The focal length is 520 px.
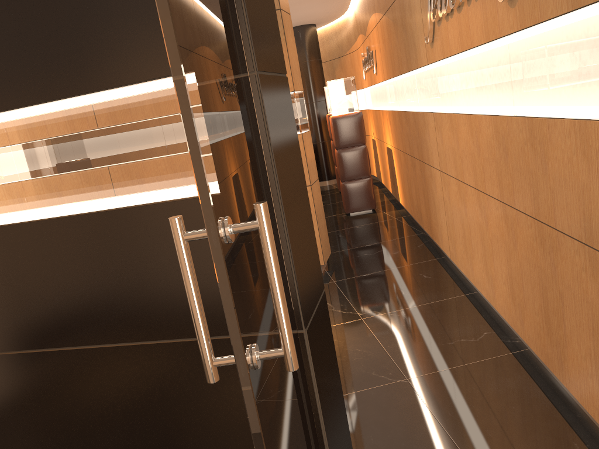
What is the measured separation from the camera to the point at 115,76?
67.5 inches

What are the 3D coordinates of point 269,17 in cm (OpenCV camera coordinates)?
(-11, -73, 183)

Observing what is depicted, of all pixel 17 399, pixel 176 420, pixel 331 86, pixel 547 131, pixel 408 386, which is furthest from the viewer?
pixel 331 86

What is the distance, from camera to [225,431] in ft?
6.48

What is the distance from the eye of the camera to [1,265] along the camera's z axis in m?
2.00

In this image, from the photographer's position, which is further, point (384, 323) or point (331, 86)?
point (331, 86)

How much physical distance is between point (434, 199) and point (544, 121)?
274 cm

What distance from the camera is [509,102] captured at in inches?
107

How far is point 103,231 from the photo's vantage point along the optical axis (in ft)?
6.14

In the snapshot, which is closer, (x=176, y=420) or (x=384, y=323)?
(x=176, y=420)

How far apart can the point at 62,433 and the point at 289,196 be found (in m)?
1.40

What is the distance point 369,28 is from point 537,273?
6.04 meters

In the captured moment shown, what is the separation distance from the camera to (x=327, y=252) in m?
5.51

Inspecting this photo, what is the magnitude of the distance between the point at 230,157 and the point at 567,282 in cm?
194

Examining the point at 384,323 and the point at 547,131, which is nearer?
the point at 547,131

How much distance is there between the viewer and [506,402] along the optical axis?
8.97 ft

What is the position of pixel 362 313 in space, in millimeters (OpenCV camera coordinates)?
(510, 718, 4206)

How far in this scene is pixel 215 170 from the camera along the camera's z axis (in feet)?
2.92

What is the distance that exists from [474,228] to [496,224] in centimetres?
54

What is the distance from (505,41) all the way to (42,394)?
271 cm

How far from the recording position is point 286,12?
500 centimetres

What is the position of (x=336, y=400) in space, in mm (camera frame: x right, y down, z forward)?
(150, 723, 2127)

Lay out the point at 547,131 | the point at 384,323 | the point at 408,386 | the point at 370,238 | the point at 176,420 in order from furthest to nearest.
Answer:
the point at 370,238 → the point at 384,323 → the point at 408,386 → the point at 547,131 → the point at 176,420
